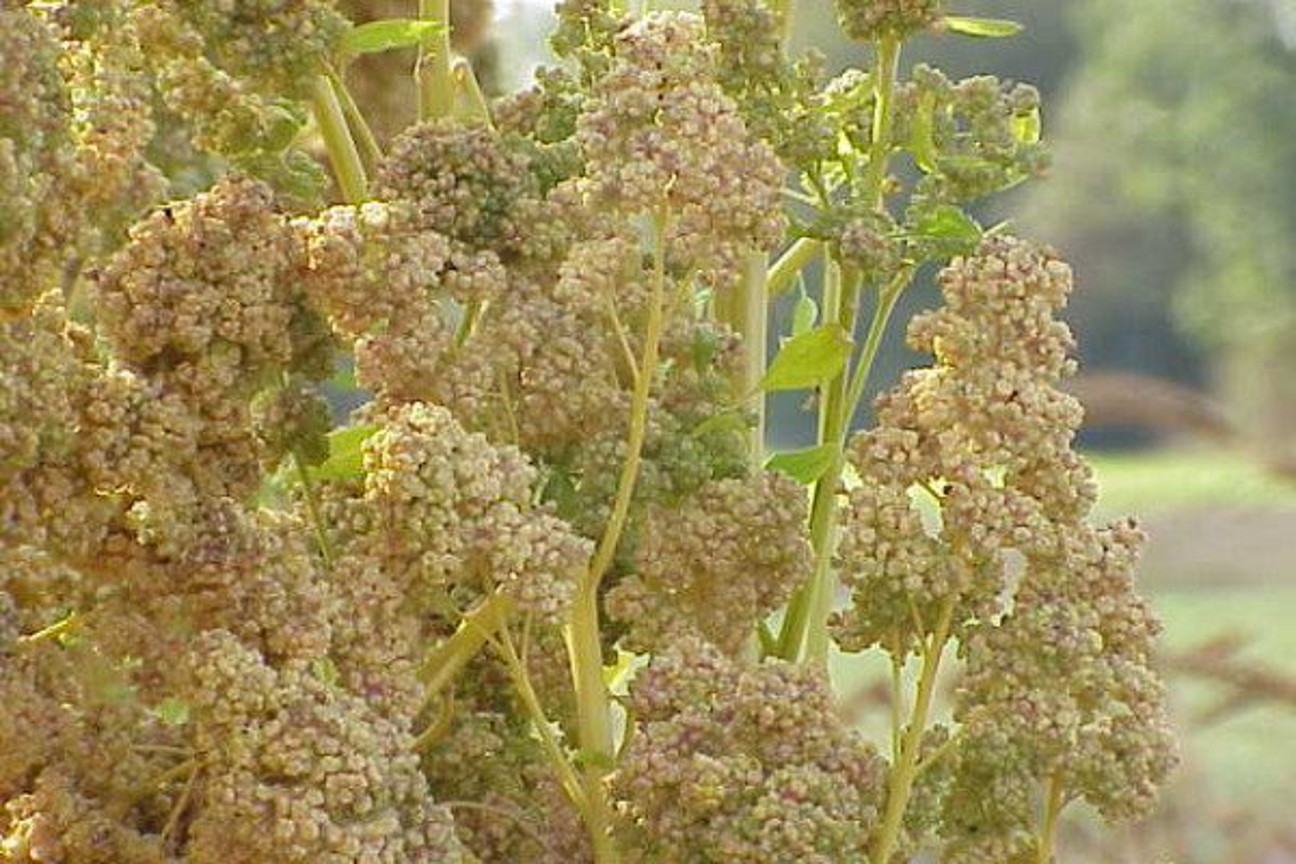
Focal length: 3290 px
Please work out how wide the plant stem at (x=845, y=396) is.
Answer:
0.005 m
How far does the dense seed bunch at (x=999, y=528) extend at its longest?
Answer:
0.089 m
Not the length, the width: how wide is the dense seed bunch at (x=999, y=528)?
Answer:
0.043 m
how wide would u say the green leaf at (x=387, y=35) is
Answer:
0.005 m
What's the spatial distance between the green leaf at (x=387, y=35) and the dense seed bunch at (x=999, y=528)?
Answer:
0.120 m
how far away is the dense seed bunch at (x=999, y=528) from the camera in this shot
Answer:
0.487 m
